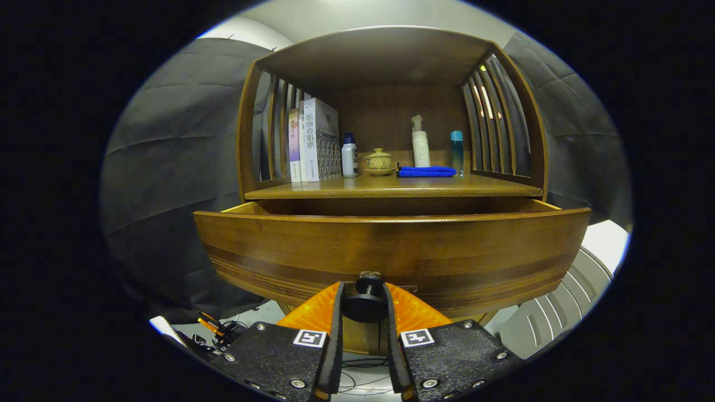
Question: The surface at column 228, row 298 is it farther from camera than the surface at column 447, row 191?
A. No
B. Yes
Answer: B

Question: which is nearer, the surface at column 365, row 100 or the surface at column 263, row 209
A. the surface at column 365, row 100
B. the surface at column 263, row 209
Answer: B

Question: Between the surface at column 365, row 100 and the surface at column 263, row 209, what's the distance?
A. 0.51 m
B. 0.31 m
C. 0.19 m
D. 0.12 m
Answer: A

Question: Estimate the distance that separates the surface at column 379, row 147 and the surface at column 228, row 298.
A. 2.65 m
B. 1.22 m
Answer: B

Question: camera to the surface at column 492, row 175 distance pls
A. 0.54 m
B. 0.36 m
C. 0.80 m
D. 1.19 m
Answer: B

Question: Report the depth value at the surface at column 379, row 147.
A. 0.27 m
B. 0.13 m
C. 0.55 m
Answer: C

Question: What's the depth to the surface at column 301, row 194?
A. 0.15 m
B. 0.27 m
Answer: B

